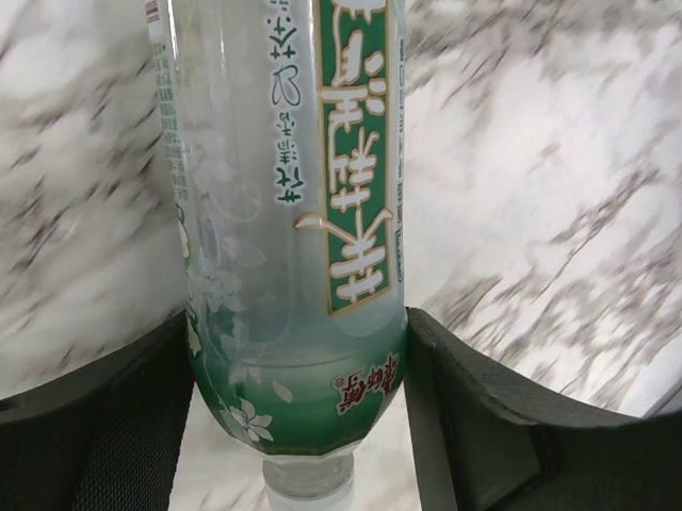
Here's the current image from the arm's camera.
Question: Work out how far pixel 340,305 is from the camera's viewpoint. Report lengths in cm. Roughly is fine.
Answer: 10

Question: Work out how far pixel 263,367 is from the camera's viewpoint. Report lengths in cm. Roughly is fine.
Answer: 10

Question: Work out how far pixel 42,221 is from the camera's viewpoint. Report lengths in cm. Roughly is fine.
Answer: 12

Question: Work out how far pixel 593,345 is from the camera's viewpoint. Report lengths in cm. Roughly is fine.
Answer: 31

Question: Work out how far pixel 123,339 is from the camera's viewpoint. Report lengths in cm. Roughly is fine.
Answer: 14

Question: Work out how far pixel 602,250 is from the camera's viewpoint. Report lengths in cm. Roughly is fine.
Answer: 28

